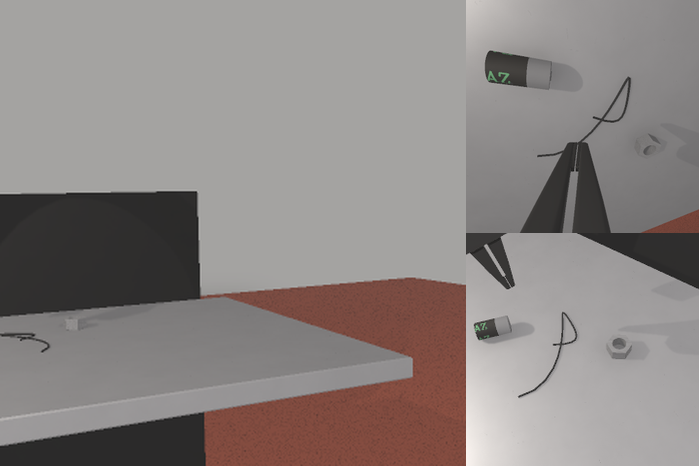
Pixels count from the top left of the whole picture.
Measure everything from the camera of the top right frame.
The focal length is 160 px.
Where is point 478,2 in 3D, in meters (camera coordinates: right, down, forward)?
(-0.098, -0.109, 0.162)

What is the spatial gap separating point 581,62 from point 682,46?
0.448 feet

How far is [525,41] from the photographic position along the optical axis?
184mm

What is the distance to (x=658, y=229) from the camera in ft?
7.028

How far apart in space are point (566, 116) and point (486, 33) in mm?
133

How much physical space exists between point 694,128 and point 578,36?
26.8 cm

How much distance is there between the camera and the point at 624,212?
1.409 feet

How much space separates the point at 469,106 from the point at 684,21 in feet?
0.948

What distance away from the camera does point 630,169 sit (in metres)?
0.333

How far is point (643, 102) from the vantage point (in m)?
0.246

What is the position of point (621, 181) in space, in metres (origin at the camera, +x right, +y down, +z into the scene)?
(0.087, 0.142, 0.351)

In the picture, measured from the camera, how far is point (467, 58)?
189mm

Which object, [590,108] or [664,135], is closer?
[590,108]

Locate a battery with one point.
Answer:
(517,70)

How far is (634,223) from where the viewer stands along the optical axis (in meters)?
0.477

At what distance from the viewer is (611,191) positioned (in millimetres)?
368
